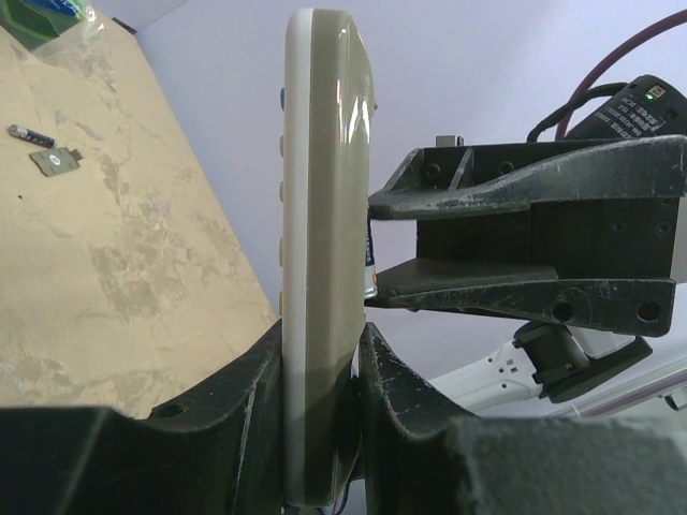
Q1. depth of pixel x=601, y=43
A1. 72.6 cm

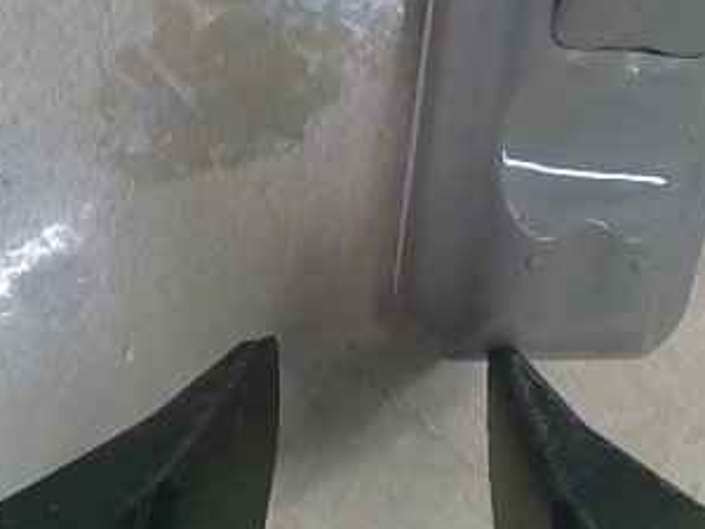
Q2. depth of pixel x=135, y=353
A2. 15.8 cm

